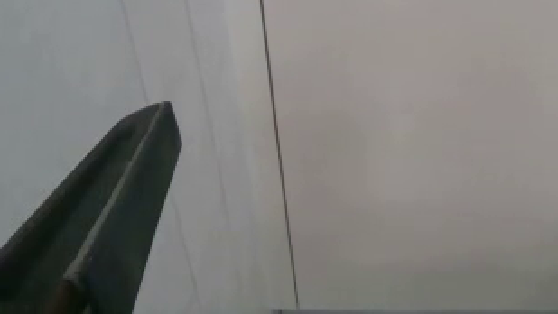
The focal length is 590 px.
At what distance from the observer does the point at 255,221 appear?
2.415 feet

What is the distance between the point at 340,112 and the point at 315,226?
0.649ft

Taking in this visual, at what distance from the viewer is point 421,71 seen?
0.587m

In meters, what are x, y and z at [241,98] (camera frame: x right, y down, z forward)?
(-0.039, -0.063, 0.627)

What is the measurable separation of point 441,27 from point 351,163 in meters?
0.200

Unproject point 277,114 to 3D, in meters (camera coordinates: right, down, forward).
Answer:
(-0.001, -0.046, 0.635)

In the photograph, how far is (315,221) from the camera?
2.493 ft

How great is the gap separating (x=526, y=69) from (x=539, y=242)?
0.282m

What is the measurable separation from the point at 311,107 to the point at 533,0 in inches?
9.72

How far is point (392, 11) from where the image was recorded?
1.803ft

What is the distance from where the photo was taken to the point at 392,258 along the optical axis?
2.599 feet

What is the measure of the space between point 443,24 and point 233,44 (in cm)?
20.5

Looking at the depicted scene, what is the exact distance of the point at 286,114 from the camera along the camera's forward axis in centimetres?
63.3

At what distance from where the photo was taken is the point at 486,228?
2.453 feet

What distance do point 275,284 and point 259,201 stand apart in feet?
0.524

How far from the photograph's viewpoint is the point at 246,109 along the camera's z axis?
63.6 centimetres

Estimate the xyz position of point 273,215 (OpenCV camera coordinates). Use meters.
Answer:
(-0.006, 0.073, 0.753)

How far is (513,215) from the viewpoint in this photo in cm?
73.3
